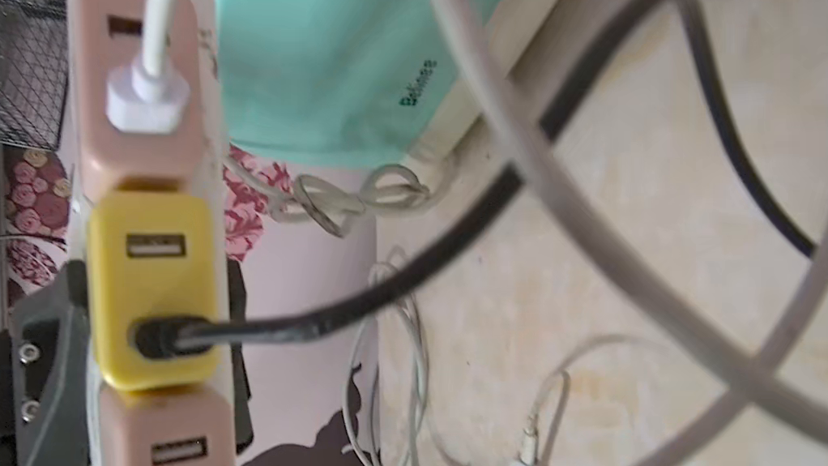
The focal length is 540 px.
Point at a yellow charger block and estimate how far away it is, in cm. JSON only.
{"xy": [151, 228], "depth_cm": 12.1}
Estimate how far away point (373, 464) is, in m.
0.689
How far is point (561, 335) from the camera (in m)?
0.296
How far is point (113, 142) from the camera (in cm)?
11.9
